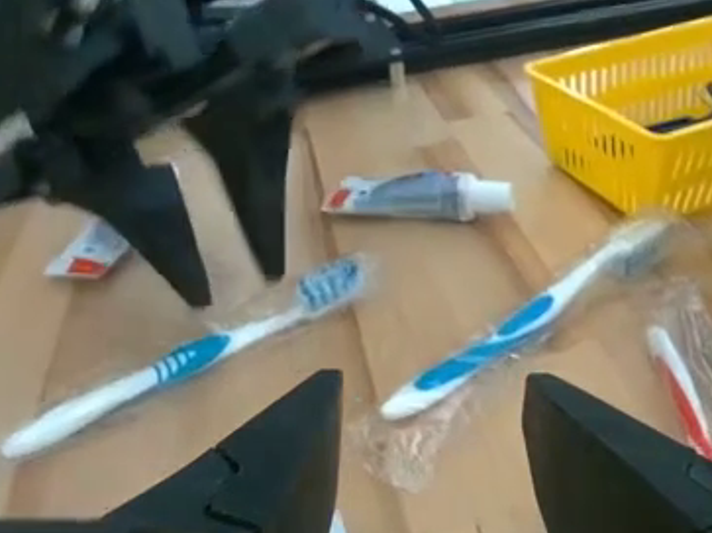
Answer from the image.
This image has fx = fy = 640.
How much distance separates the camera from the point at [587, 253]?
Depth: 27.7 centimetres.
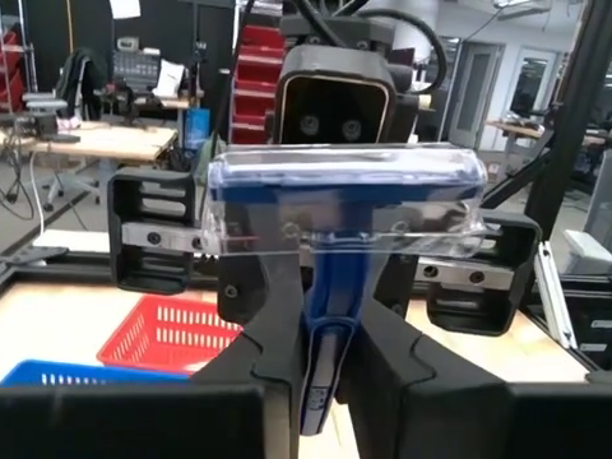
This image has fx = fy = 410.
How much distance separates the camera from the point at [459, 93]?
Depth: 437.7 centimetres.
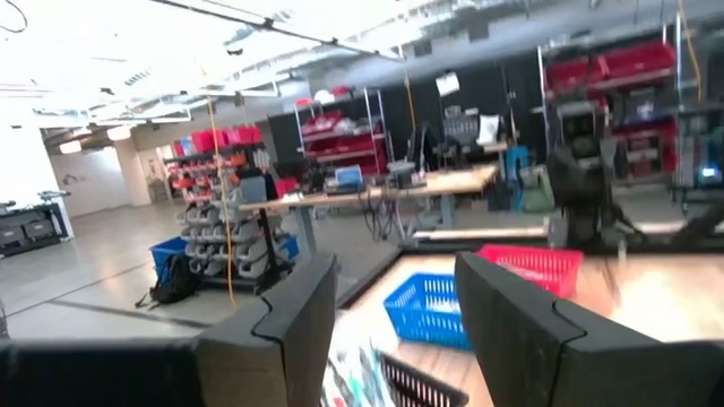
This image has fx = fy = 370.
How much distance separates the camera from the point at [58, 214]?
Depth: 526.3 centimetres.
